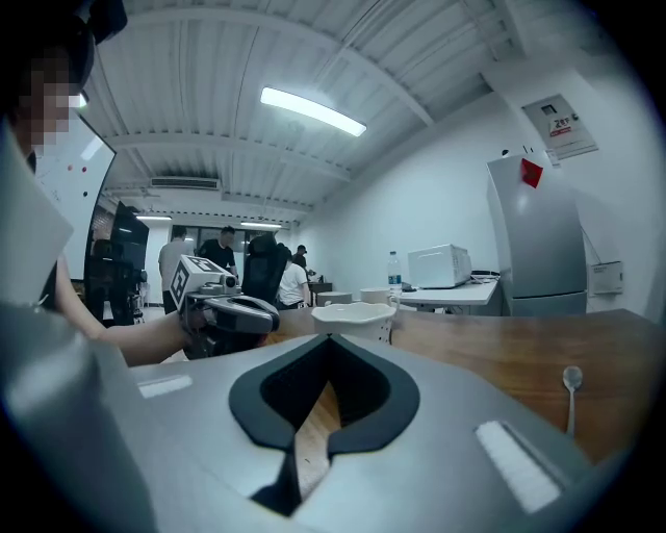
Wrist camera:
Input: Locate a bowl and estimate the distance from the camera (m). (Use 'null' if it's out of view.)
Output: 356,312, 0.2 m
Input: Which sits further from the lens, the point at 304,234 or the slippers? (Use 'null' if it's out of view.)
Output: null
